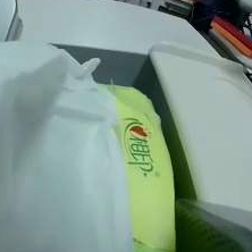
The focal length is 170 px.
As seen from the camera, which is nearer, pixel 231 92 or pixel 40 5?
pixel 231 92

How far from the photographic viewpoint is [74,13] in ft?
1.212

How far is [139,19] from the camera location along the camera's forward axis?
1.450 feet

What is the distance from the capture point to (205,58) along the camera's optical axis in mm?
192

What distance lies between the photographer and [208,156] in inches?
4.63

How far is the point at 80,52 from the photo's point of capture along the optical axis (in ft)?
0.549

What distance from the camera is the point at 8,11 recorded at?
127 millimetres

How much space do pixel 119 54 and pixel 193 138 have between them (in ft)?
0.377

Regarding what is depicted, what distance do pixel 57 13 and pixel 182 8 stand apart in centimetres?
114.7

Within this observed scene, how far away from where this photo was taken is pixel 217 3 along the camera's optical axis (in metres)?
0.818

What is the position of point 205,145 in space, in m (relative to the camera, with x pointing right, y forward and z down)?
(0.059, 0.123, 0.015)

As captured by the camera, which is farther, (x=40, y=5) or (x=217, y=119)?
(x=40, y=5)

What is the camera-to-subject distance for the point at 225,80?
0.190 metres

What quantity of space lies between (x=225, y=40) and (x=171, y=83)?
51.8 cm

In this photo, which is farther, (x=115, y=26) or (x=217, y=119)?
(x=115, y=26)

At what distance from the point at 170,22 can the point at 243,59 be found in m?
0.258

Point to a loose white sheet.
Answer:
(7, 160)

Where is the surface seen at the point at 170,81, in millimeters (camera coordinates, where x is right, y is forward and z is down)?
(42, 157, -41)
